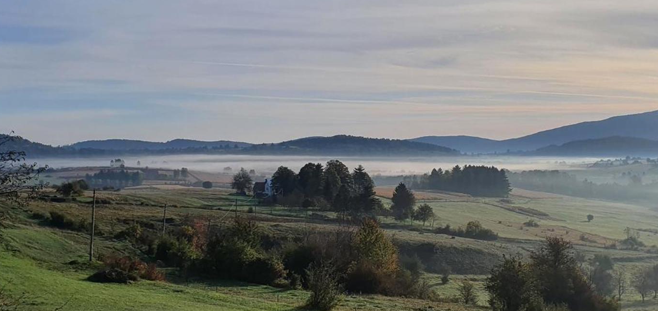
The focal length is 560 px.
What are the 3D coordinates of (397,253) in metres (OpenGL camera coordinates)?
(7.75, -11.17, -63.56)

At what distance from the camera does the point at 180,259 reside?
4707 centimetres

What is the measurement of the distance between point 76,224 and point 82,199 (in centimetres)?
2652

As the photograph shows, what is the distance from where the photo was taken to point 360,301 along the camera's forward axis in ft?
114

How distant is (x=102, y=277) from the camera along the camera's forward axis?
3181cm

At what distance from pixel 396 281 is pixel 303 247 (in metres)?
8.83

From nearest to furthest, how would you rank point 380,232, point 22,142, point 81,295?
point 22,142
point 81,295
point 380,232

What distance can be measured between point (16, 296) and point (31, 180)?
15.5 meters

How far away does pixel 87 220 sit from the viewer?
176 ft

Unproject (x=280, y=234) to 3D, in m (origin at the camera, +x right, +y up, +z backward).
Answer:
(-5.78, -9.49, -67.18)

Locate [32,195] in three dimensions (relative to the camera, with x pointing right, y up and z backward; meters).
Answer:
(-4.93, -0.67, -9.33)

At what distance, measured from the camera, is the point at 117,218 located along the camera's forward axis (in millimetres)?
61846

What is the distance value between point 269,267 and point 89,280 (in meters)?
14.8

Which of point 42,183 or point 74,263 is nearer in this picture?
point 42,183

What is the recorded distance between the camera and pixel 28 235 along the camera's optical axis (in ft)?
135

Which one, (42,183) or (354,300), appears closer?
(42,183)

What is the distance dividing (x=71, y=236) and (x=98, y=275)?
17373mm

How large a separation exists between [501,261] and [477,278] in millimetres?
5932

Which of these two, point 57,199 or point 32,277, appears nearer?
point 32,277

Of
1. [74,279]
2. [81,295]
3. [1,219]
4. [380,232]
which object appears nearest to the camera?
[1,219]

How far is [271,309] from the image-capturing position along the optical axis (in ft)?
89.6

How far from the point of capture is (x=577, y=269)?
48.3 metres

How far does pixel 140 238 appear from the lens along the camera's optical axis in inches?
2106
